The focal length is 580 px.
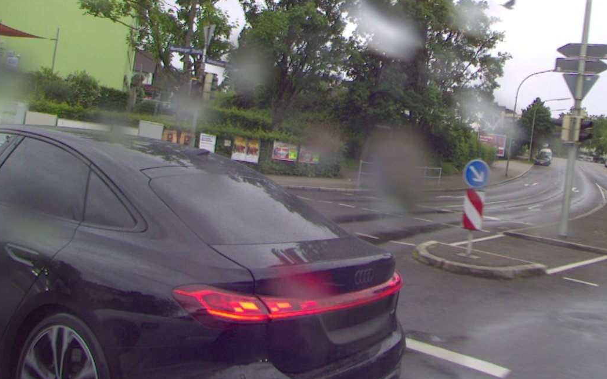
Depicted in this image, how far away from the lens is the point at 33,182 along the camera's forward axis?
3.18 meters

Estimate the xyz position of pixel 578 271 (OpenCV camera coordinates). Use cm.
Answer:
(473, 136, 975)

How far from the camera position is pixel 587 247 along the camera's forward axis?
41.0 ft

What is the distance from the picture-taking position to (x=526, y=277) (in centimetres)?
868

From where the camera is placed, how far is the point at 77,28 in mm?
37584

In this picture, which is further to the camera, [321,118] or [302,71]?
[321,118]

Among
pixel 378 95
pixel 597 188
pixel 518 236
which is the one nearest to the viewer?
pixel 518 236

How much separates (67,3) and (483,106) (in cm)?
2710

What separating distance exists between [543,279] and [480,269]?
4.05ft

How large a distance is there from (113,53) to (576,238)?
3245 centimetres

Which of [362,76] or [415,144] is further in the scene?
[415,144]

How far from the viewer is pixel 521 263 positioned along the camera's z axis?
9.06 m

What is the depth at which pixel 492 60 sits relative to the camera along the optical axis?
3581 centimetres

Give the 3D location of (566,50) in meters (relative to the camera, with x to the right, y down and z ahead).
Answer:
(6.45, -3.27, 13.62)

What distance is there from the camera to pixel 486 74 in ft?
128

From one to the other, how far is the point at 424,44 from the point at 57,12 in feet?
76.6

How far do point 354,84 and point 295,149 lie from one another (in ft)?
30.4

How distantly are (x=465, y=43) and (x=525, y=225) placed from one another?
87.4ft

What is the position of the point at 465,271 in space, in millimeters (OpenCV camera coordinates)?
(2427, 1163, 8563)

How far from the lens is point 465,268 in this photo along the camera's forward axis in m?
8.57

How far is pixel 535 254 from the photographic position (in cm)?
1121

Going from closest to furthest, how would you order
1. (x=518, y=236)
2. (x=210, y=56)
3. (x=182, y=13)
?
(x=518, y=236) < (x=210, y=56) < (x=182, y=13)
